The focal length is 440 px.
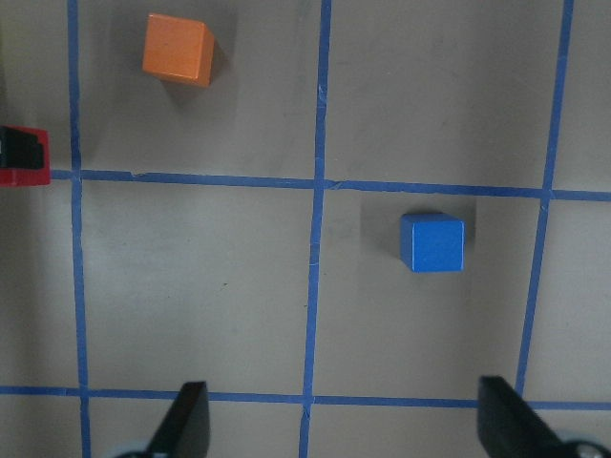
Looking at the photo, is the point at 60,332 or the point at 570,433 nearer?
the point at 60,332

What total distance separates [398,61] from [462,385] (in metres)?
0.351

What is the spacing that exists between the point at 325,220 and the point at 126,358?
0.851 feet

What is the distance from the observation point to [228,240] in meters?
0.458

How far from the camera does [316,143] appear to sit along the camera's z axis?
44.5 centimetres

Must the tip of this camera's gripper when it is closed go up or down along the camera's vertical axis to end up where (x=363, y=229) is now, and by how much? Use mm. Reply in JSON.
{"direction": "up", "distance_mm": 57}

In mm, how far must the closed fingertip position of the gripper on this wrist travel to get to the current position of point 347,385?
348

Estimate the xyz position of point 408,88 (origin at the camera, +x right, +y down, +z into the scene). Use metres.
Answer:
(0.099, -0.139, 0.438)

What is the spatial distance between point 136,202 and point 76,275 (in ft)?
0.329

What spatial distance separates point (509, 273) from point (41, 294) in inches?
19.39

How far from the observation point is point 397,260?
466 millimetres

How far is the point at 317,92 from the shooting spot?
436 mm

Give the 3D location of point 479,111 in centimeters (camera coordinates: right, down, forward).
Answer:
(17.2, -11.8, 44.3)

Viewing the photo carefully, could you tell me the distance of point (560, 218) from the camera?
46.2 cm

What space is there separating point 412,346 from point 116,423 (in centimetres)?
33.6

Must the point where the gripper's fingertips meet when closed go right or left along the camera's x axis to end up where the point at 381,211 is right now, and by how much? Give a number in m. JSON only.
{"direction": "right", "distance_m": 0.064}

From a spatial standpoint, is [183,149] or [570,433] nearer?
[183,149]

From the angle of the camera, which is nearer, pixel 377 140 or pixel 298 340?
pixel 377 140

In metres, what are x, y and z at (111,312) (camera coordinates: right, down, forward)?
(-0.207, 0.088, 0.468)

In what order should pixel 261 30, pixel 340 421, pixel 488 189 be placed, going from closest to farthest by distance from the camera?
pixel 261 30 → pixel 488 189 → pixel 340 421

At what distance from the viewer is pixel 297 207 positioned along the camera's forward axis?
0.454 meters

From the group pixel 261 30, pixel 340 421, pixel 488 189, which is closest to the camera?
pixel 261 30

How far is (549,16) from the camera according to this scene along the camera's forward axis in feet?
1.409

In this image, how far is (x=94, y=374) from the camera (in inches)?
18.85

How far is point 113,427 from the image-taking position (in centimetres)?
49.0

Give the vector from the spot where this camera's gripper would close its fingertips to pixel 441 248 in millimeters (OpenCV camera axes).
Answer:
(113, -39, 254)

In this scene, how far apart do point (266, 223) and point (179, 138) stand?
120 mm
